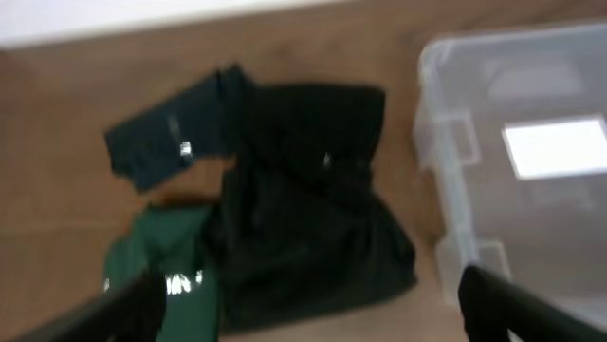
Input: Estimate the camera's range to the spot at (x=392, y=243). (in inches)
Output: approximately 13.7 inches
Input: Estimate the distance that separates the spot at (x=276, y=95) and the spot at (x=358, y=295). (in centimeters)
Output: approximately 27.6 centimeters
